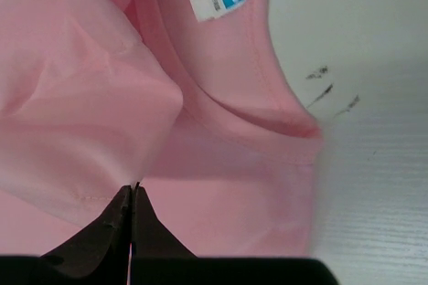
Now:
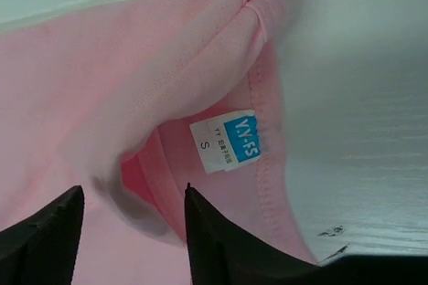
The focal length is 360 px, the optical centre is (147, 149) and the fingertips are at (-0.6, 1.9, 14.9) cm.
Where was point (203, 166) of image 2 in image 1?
[195, 15]
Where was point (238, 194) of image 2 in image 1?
[226, 39]
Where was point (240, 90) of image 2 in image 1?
out of view
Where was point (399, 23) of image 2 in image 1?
out of view
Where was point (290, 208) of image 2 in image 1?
[273, 51]
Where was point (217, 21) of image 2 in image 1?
out of view
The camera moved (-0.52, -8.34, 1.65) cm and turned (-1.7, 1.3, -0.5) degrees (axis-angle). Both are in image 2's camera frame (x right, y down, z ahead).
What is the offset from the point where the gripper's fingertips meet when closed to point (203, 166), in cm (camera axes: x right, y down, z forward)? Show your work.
Match in image 1: (195, 15)
Lens distortion: small
With the camera's turn undone = (195, 15) rotated by (1.7, -1.3, 0.5) degrees = (188, 3)
Parallax in y = 3 - 166 = -163 px
Pixels from centre = 3 - 149 = -146 px
Depth = (focal length * move down - pixels from centre * move ahead) / parallax = (360 * (-8.34) - (-146) * 1.65) / (-163) = (-3002.4 - (-240.9)) / (-163) = -2761.5 / (-163) = 16.9 cm
Right of the camera = (x - centre x) * depth / focal length = (203 - 147) * 16.9 / 360 = 2.6 cm
Down from the camera = (y - centre y) * depth / focal length = (166 - 149) * 16.9 / 360 = 0.8 cm
Offset = (right, down, depth) - fingertips = (2.6, 0.8, 16.9) - (-0.6, 1.9, 14.9) = (3.2, -1.1, 2.0) cm
Is that point where the fingertips would close? no
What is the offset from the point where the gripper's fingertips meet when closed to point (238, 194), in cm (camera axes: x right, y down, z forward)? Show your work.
Match in image 1: (226, 39)
Lens distortion: small
With the camera's turn undone = (226, 39) rotated by (1.7, -1.3, 0.5) degrees = (219, 28)
Parallax in y = 28 - 194 = -166 px
Pixels from centre = 28 - 149 = -121 px
Depth = (focal length * move down - pixels from centre * move ahead) / parallax = (360 * (-8.34) - (-121) * 1.65) / (-166) = (-3002.4 - (-199.65)) / (-166) = -2802.75 / (-166) = 16.9 cm
Right of the camera = (x - centre x) * depth / focal length = (238 - 147) * 16.9 / 360 = 4.3 cm
Down from the camera = (y - centre y) * depth / focal length = (194 - 149) * 16.9 / 360 = 2.1 cm
Offset = (right, down, depth) - fingertips = (4.3, 2.1, 16.9) - (-0.6, 1.9, 14.9) = (4.9, 0.2, 2.0) cm
Is that point where the fingertips would close? maybe
